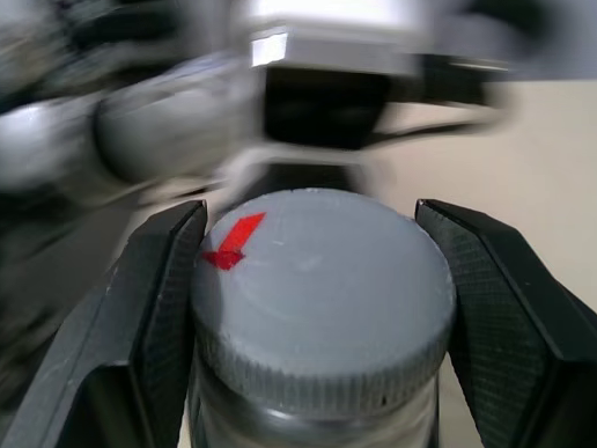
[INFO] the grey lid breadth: 4.3 centimeters.
